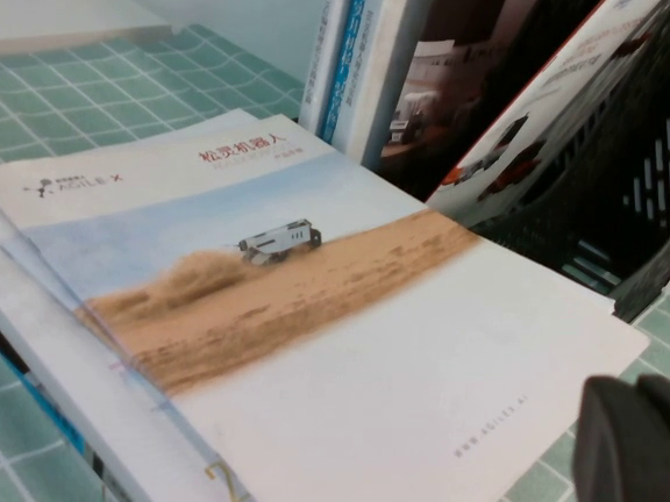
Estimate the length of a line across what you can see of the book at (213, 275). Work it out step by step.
Physical size ≈ 27.3 cm
Opposite edges: (13, 163), (536, 457)
Apparent size = √((536 − 13)² + (457 − 163)²) = 600 px
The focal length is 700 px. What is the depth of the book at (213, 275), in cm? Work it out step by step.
Distance from the camera = focal length × physical size / apparent size = 700 × 27.3 / 600 = 31.9 cm
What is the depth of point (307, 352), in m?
0.289
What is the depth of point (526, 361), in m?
0.312
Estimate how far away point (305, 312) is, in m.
0.308
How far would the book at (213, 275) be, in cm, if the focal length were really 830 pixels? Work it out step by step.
Distance from the camera = focal length × physical size / apparent size = 830 × 27.3 / 600 = 37.8 cm
